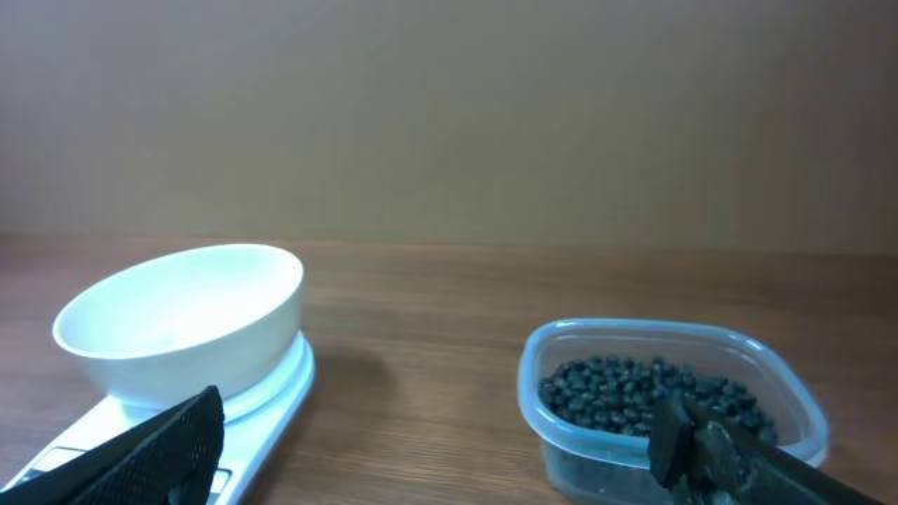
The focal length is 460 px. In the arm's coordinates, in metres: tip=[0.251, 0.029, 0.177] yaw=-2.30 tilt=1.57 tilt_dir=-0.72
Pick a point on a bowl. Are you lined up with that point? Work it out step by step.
Bowl: pixel (183, 324)
Going straight down, the gripper lands: below the picture
Gap right in the picture ~ -0.239 m
Gap up in the picture ~ 0.258 m
Picture right, in the arm's axes = (cos(yaw), sin(yaw)) = (cos(-2.30), sin(-2.30)) = (-0.666, -0.746)
Picture up, in the arm's axes = (-sin(yaw), cos(yaw)) = (0.746, -0.666)
Move = gap right * picture right + gap up * picture up = -0.239 * (-0.666, -0.746) + 0.258 * (0.746, -0.666) = (0.352, 0.006) m
Goal = tip + move = (0.251, 0.029) + (0.352, 0.006) = (0.603, 0.035) m
Length of the move = sqrt(0.352**2 + 0.006**2) = 0.352 m
Lined up (within 0.02 m)? 0.352 >= 0.02, so no
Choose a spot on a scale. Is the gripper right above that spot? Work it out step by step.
Scale: pixel (260, 411)
Going straight down, the gripper lands: below the picture
Gap right in the picture ~ -0.145 m
Gap up in the picture ~ 0.179 m
Picture right, in the arm's axes = (cos(yaw), sin(yaw)) = (cos(-2.30), sin(-2.30)) = (-0.666, -0.746)
Picture up, in the arm's axes = (-sin(yaw), cos(yaw)) = (0.746, -0.666)
Move = gap right * picture right + gap up * picture up = -0.145 * (-0.666, -0.746) + 0.179 * (0.746, -0.666) = (0.230, -0.011) m
Goal = tip + move = (0.251, 0.029) + (0.230, -0.011) = (0.481, 0.018) m
Length of the move = sqrt(0.230**2 + (-0.011)**2) = 0.230 m
Lined up (within 0.02 m)? 0.230 >= 0.02, so no
